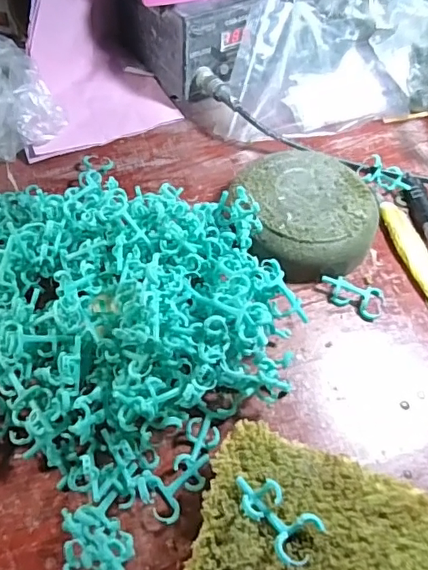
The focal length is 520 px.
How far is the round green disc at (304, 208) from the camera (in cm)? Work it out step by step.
Endpoints: (229, 191), (374, 192)
Physical span ≈ 10.5 cm
Span in the image = sqrt((374 - 229)^2 + (192 - 191)^2) = 145 px
Distance from the camera = focal length * physical span / span in the image = 520 * 10.5 / 145 = 37.7 cm
